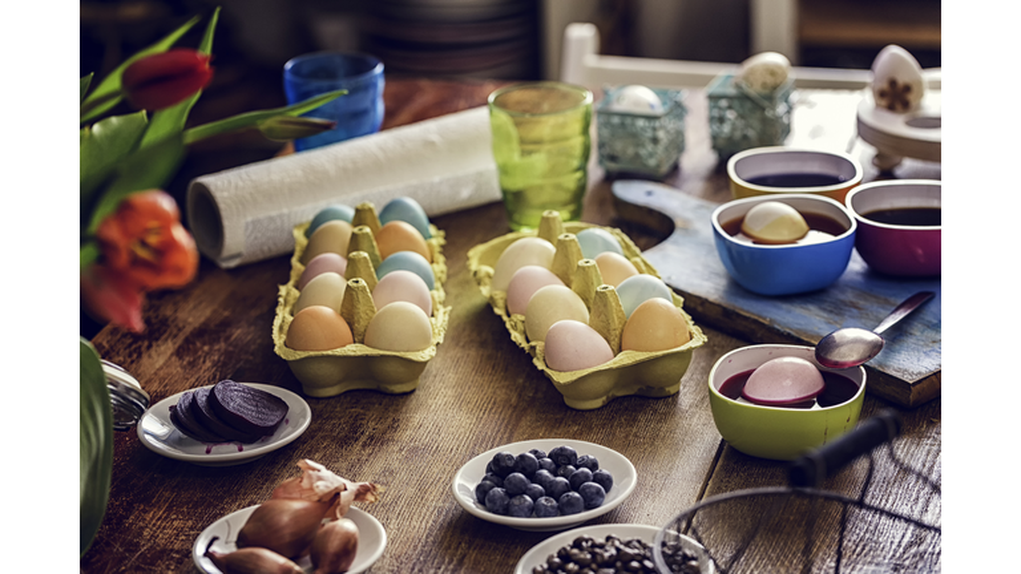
Prompt: How wide do my fingers need to spread to hold the green glass tumbler located at (541, 149)?
A: 13.3 centimeters B: 8.6 centimeters
Response: B

Prompt: is the green ceramic bowl located at (778, 419) thinner than 5 centimeters across
A: Yes B: No
Response: B

Prompt: Tell me if the yellow egg carton located at (601, 318) is wider than 6 centimeters.
A: Yes B: No
Response: A

